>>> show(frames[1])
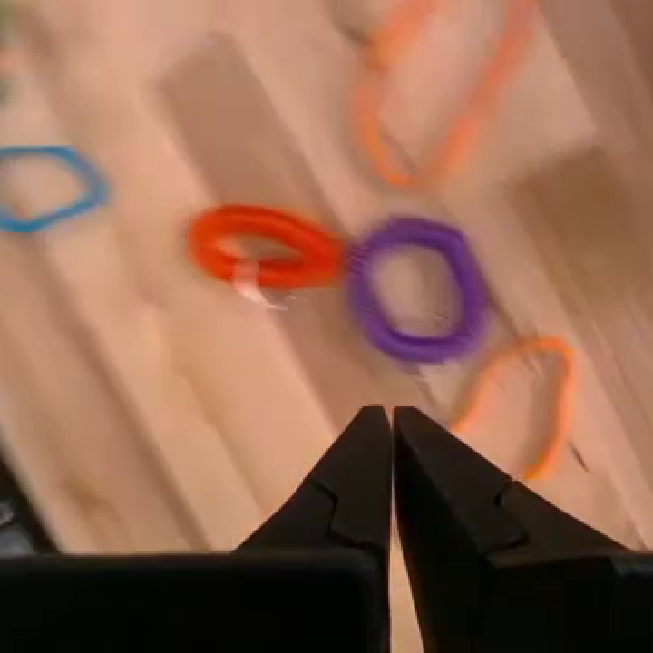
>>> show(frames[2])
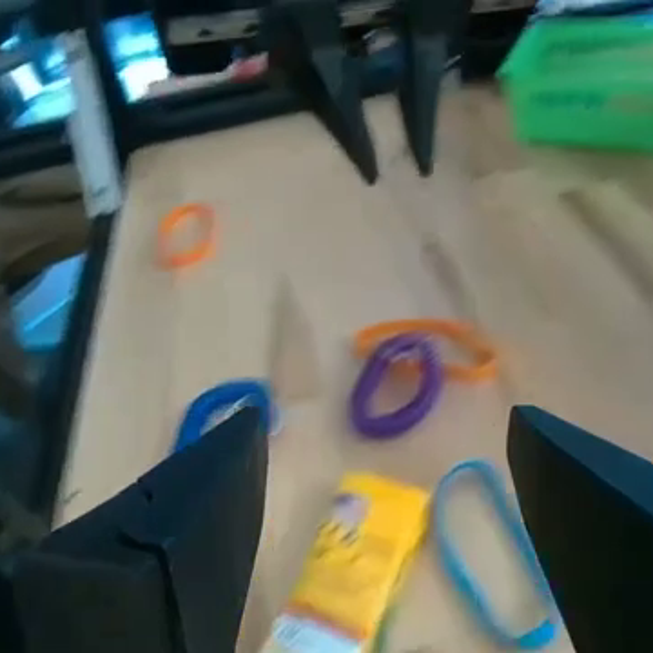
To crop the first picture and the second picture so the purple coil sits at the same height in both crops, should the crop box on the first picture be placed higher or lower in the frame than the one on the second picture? Higher
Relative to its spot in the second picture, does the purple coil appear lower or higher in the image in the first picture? Higher
